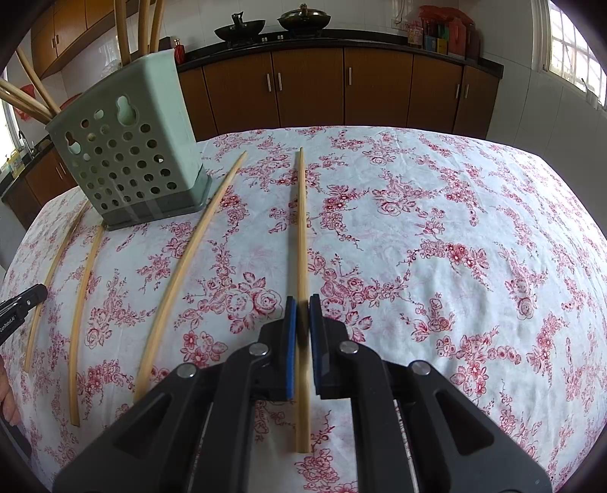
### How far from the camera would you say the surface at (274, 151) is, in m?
0.257 m

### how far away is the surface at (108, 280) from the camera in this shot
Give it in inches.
5.9 in

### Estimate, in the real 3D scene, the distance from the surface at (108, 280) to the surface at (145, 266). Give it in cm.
4.7 cm

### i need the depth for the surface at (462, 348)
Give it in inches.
4.1 in

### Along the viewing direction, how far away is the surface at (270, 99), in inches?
43.5 in

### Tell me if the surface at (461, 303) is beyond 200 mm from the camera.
no

